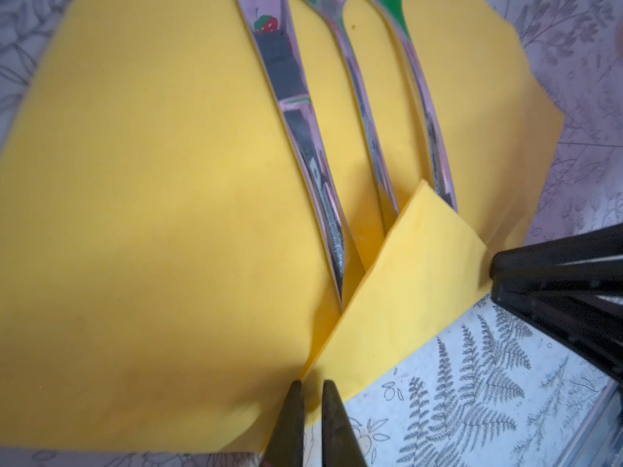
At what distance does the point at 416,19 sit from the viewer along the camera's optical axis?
10.7 centimetres

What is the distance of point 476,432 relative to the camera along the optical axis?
0.145 meters

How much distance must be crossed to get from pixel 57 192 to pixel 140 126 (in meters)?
0.025

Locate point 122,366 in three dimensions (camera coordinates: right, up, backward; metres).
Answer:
(-0.053, -0.035, -0.072)

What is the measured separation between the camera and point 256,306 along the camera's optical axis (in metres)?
0.087

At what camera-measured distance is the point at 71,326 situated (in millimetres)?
68

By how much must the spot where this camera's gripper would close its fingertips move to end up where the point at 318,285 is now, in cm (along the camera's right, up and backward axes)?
(0.2, 3.7, -0.4)

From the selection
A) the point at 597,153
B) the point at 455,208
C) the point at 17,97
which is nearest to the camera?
the point at 17,97

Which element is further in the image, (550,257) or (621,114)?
(621,114)

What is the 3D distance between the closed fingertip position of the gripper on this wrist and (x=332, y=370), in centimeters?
1.1

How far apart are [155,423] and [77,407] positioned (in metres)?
0.020

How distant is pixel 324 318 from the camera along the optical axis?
0.098 metres

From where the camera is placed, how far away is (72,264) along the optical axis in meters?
0.067

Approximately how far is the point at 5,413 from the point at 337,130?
118 mm

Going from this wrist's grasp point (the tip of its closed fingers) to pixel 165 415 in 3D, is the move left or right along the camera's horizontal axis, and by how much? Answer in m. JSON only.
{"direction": "left", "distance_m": 0.045}

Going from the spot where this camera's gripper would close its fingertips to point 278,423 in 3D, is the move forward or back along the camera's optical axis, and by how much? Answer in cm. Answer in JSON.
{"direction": "back", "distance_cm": 2.1}

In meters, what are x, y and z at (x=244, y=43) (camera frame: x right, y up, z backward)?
(-0.020, 0.054, -0.082)

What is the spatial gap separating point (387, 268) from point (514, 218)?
0.312ft

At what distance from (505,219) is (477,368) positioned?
7.8 centimetres

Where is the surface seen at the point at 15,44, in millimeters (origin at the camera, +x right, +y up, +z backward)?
(-68, 41, -63)

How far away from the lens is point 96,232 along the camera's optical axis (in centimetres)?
6.9

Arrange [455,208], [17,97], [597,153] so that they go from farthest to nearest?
[597,153]
[455,208]
[17,97]

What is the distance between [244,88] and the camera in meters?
0.082

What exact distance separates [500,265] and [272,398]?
122mm

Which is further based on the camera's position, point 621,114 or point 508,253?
point 621,114

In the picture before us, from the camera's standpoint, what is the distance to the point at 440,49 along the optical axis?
0.369 feet
